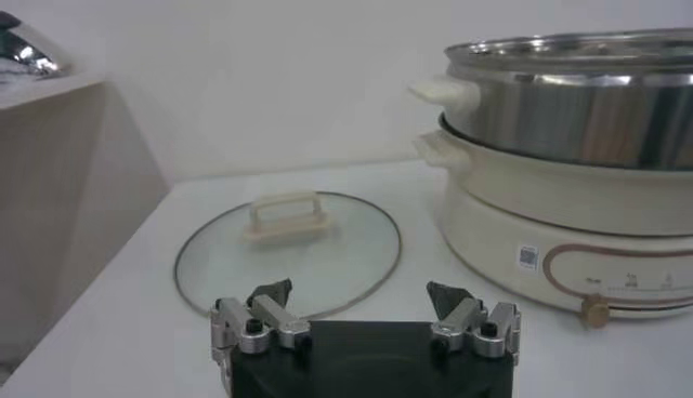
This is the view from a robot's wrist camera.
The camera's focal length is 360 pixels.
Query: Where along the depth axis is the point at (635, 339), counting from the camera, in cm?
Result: Depth: 29.3cm.
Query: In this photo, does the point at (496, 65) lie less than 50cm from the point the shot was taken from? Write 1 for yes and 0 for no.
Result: 1
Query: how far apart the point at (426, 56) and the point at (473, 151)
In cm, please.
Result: That's roughly 35.1cm.
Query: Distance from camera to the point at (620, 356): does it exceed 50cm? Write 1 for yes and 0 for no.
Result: 0
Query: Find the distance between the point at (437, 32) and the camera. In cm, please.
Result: Estimated at 59.3cm.
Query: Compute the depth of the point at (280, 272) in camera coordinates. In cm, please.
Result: Approximately 40.6cm.
